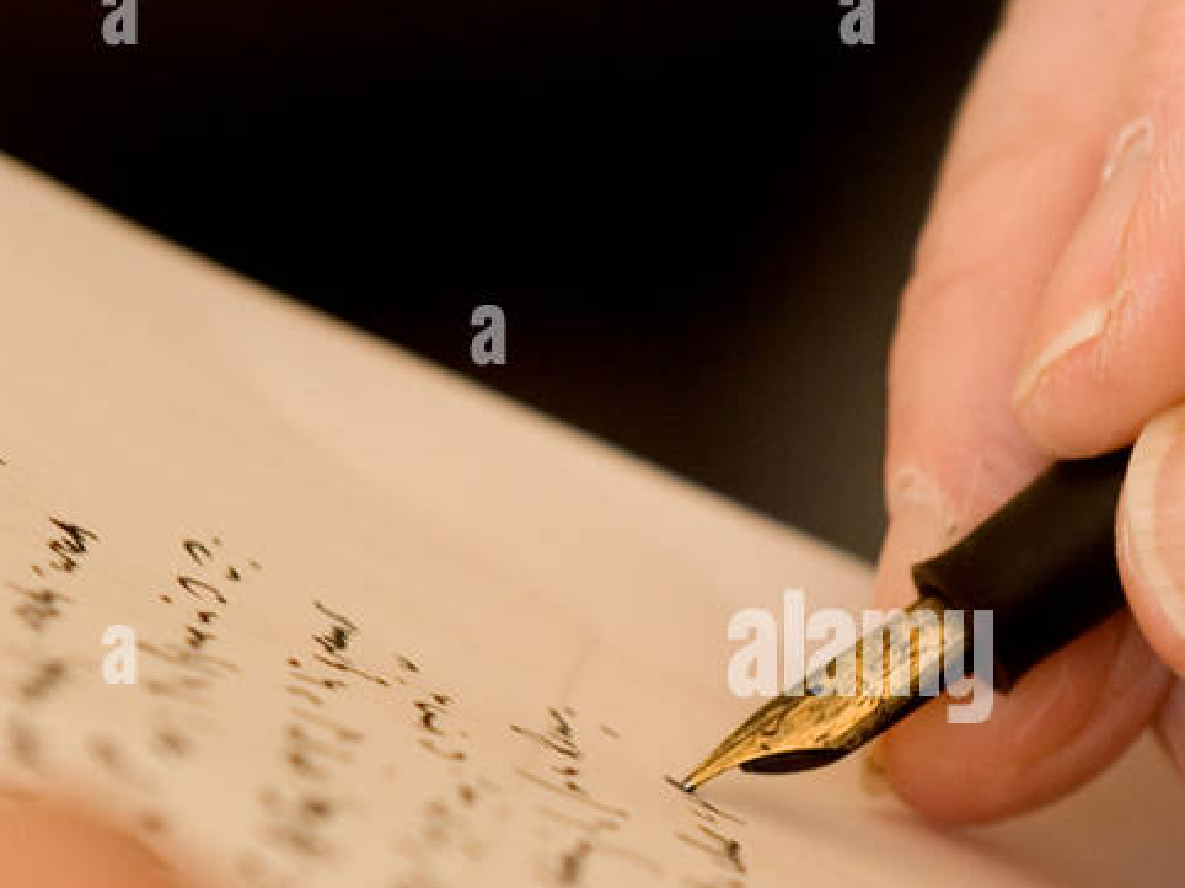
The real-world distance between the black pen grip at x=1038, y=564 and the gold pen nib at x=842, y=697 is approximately 1.3 centimeters.
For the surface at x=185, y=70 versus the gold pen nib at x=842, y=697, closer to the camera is the gold pen nib at x=842, y=697.
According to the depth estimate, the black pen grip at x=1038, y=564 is 16.4 centimeters from the camera.
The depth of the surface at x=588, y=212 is 22.1 centimeters.
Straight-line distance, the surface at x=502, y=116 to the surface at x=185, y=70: 2.1 centimeters.
